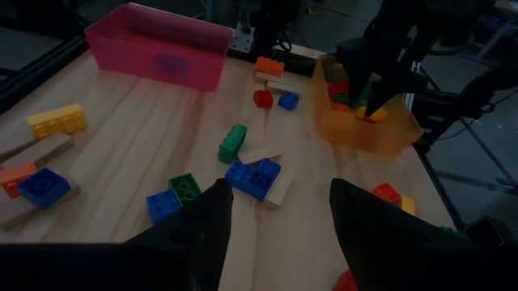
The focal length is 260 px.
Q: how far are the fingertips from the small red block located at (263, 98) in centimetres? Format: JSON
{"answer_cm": 44.0}
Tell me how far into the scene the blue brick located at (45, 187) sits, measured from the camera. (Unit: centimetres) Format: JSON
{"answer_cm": 27.8}
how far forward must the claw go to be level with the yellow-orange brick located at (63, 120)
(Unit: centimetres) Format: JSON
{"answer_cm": 25.7}
